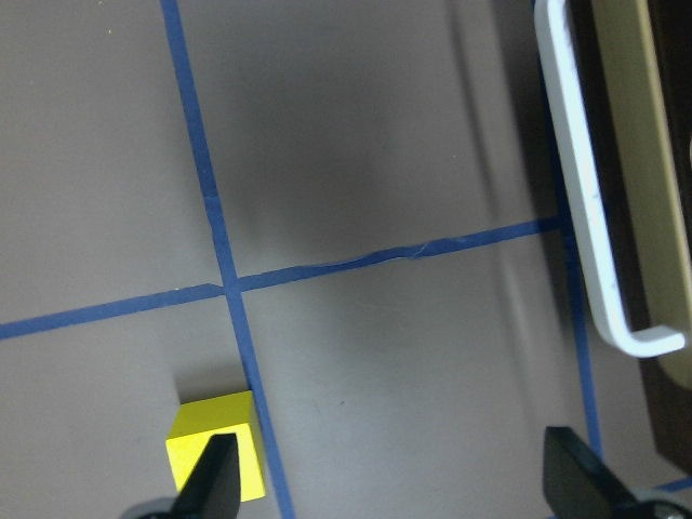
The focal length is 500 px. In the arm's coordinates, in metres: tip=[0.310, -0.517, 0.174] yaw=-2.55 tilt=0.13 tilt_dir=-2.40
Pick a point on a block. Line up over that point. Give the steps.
Block: pixel (229, 413)
Spot straight below the gripper: (334, 321)
Offset right in the image ≈ -0.071 m
Offset up in the image ≈ -0.054 m
Image right, in the arm's axes = (cos(yaw), sin(yaw)) = (cos(-2.55), sin(-2.55)) = (-0.830, -0.558)
Image up, in the arm's axes = (-sin(yaw), cos(yaw)) = (0.558, -0.830)
Move = offset right · image right + offset up · image up = -0.071 · (-0.830, -0.558) + (-0.054) · (0.558, -0.830) = (0.029, 0.084) m
Target = tip + move = (0.310, -0.517) + (0.029, 0.084) = (0.339, -0.433) m
Distance to move = √(0.029² + 0.084²) = 0.089 m
Lined up already (within 0.02 m)? 0.089 ≥ 0.02, so no
